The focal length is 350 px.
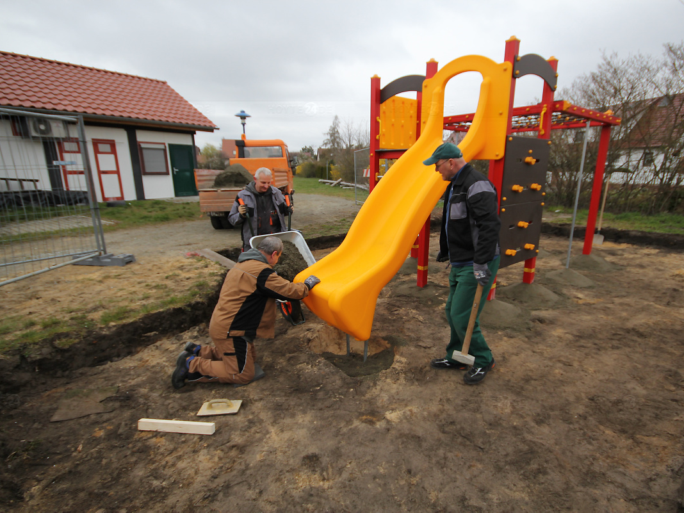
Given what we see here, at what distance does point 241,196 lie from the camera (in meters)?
4.70

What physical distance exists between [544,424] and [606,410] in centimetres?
62

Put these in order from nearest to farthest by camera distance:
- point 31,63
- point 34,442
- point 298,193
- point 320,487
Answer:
point 320,487 < point 34,442 < point 31,63 < point 298,193

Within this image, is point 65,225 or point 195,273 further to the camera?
point 65,225

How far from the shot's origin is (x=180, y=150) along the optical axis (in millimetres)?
14340

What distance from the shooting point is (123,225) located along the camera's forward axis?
9658 mm

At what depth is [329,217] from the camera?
11.3 metres

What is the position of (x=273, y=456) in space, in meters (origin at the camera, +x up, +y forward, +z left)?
(-1.35, 2.41, 0.46)

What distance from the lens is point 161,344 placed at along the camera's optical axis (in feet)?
13.0

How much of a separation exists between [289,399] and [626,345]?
369 centimetres

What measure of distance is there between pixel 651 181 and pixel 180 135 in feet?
54.0

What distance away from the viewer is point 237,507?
204cm

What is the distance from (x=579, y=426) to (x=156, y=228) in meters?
9.72

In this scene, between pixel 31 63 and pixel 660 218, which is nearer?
pixel 660 218

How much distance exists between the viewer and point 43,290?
4.62 m

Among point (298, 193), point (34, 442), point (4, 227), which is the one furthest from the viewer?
point (298, 193)

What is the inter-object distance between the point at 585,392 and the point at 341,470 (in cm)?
225

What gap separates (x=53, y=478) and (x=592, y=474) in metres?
3.40

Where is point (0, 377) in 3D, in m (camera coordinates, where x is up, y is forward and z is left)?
(-1.01, 3.05, 2.84)

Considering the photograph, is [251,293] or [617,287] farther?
[617,287]

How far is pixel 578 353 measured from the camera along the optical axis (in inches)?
144

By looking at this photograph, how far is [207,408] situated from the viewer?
287 cm

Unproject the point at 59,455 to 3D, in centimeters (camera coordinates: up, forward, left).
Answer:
(-135, 248, 192)
